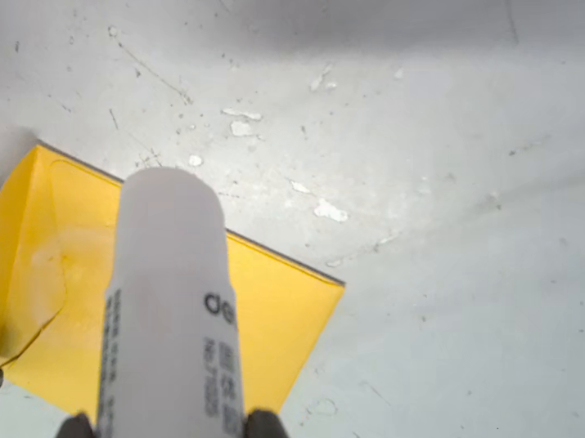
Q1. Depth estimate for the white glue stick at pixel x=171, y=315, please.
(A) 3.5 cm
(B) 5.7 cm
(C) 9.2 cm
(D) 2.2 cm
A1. C

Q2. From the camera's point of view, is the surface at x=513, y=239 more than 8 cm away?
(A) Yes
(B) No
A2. A

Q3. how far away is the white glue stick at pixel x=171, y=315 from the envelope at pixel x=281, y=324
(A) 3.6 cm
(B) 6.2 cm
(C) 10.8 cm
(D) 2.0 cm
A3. C

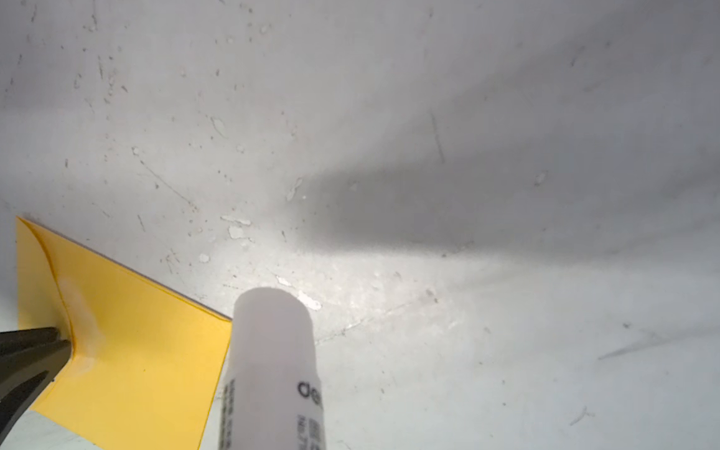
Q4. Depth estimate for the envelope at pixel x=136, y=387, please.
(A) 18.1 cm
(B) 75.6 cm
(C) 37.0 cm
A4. A

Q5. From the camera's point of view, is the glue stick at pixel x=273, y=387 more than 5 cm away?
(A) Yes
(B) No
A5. A

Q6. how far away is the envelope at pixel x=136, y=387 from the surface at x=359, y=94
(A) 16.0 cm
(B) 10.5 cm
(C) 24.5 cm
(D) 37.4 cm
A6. A

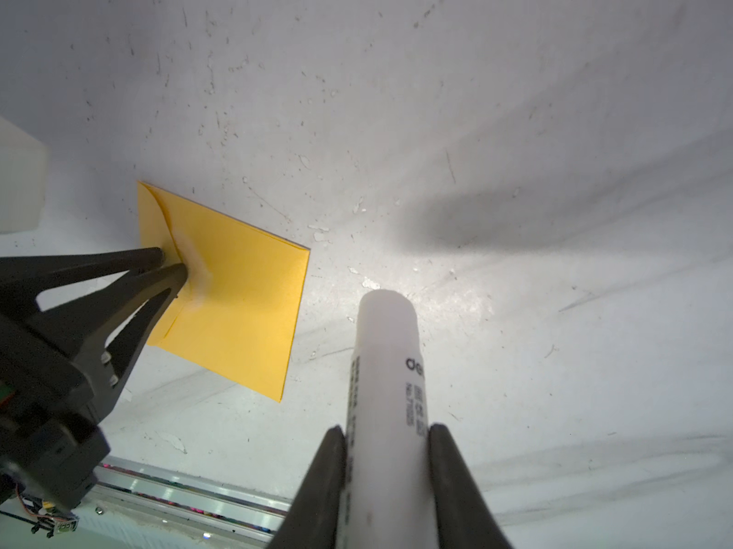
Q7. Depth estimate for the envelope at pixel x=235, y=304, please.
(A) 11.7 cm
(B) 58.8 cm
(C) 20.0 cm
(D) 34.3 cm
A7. C

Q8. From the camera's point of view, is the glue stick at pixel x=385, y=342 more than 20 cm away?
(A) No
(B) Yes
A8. A

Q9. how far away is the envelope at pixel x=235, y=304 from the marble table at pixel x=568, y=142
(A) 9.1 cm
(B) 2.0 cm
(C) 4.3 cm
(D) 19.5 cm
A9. D

